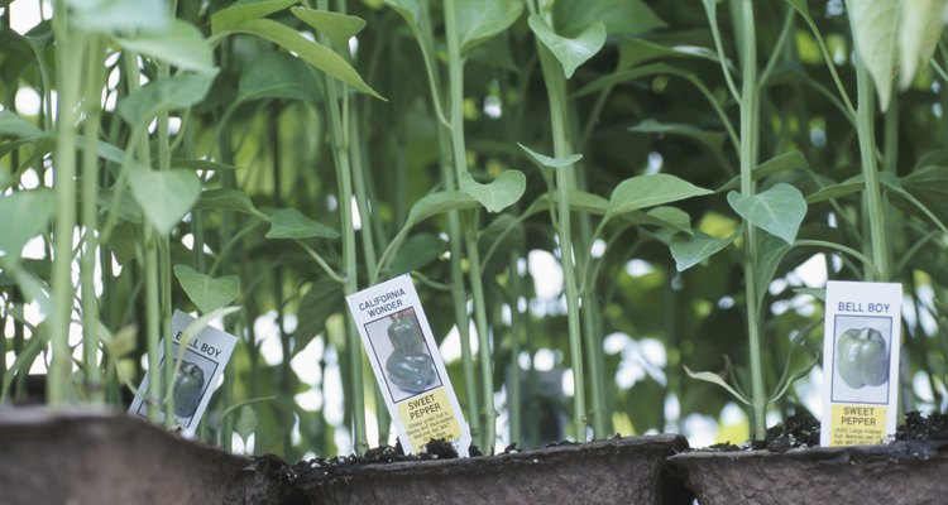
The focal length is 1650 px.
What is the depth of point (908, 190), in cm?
75.1
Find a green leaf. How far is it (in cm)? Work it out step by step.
Position in the image: (306, 52)
Edge pixels: (244, 22), (384, 99)
Size in the image = √((384 − 244)² + (99 − 22)²) = 160 px
True size ≈ 6.5 cm
Distance = focal length × true size / size in the image = 1650 × 6.5 / 160 = 67.0 cm
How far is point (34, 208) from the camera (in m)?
0.58
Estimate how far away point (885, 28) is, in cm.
64.4
